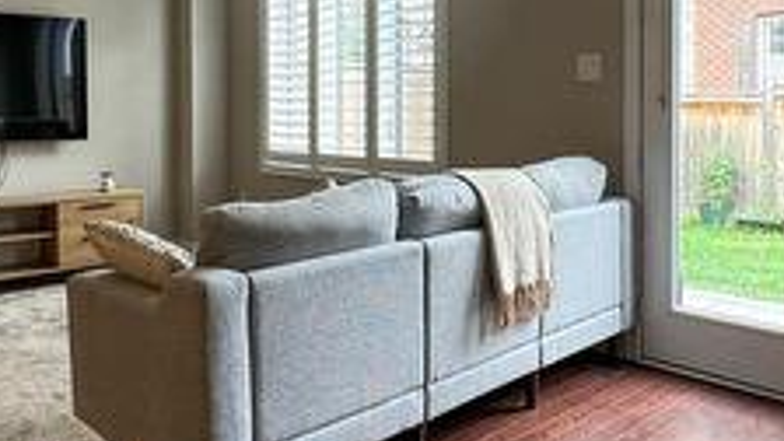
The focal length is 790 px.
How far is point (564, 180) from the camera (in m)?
3.191
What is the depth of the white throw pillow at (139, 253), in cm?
214.6
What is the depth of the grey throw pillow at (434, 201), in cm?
254.7
